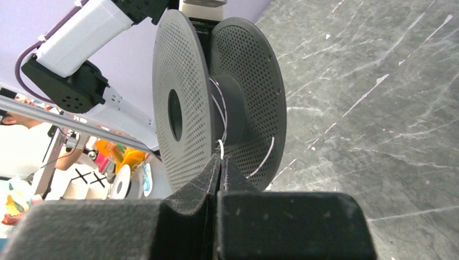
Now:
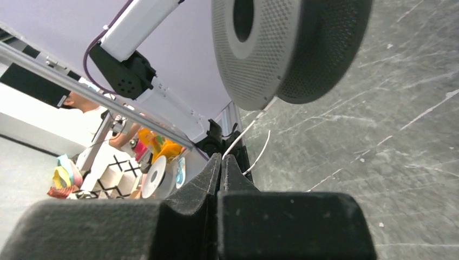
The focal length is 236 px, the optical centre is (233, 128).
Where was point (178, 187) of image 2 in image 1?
[146, 194]
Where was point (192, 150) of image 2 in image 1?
[155, 156]
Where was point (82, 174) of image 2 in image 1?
[41, 195]
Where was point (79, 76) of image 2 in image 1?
[14, 93]
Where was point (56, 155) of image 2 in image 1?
[6, 178]
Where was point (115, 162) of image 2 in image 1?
[78, 176]
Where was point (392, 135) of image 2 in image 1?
[336, 122]
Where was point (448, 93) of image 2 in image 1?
[378, 79]
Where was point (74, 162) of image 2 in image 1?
[30, 183]
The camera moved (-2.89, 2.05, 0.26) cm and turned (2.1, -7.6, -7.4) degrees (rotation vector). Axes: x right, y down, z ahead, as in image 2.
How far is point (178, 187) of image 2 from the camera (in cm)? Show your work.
Match in image 1: (146, 194)
Lens distortion: small
Without the rotation = (146, 194) rotated by (-2.1, 7.6, 7.4) degrees = (171, 191)
Parallax in x = 171 - 178 = -7 px, too small to triangulate
Estimated depth ≈ 94.0 cm
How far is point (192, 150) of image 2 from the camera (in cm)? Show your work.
Match in image 1: (155, 156)
Lens distortion: small
Without the rotation = (155, 156) rotated by (-2.1, 7.6, 7.4) degrees = (185, 156)
Parallax in x = 185 - 192 = -7 px, too small to triangulate
Estimated depth ≈ 102.2 cm
